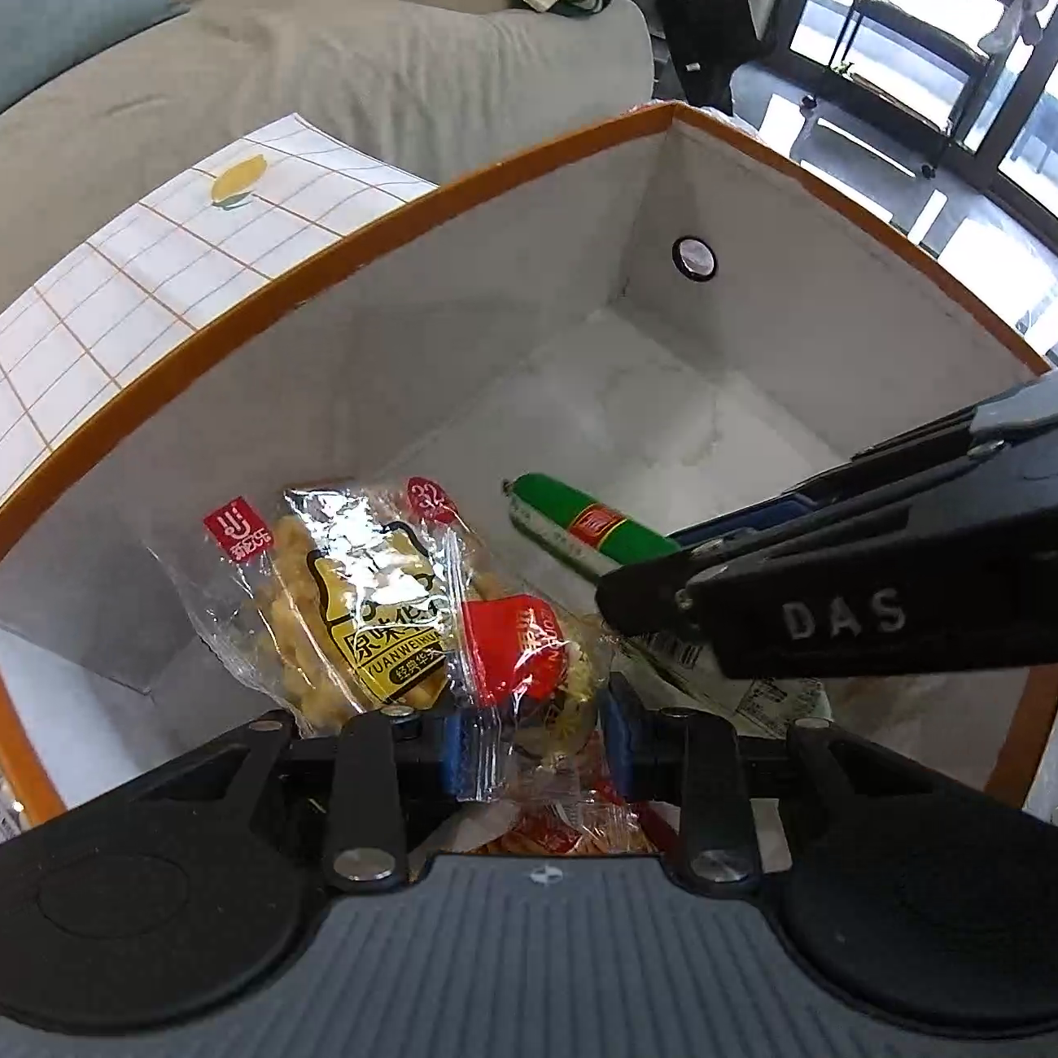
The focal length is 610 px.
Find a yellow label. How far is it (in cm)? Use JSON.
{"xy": [390, 644], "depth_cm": 14.4}
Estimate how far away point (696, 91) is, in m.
0.867
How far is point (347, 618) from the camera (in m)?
0.145
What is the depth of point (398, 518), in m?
0.173
